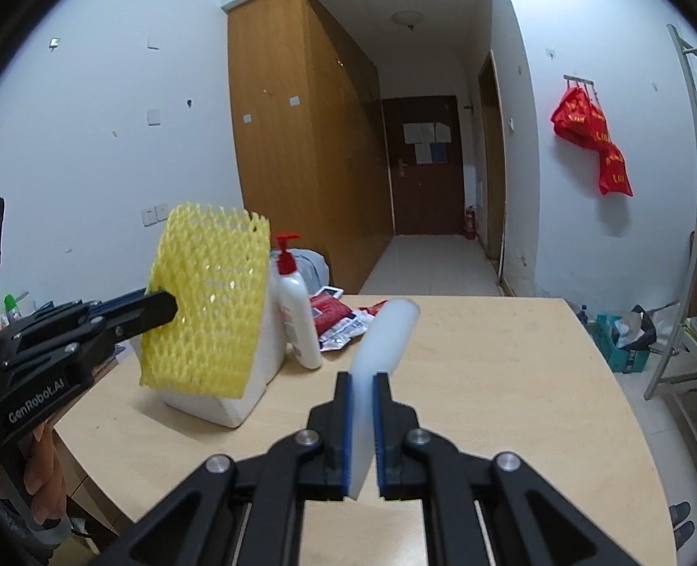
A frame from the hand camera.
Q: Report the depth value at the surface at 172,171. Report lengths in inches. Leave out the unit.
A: 50.3
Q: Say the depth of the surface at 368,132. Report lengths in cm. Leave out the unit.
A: 287.0
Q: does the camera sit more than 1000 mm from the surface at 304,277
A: Yes
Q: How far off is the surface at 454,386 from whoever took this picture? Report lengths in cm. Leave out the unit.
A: 34.7
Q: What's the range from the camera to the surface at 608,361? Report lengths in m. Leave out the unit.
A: 1.116
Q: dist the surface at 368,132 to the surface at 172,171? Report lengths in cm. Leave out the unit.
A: 221.8
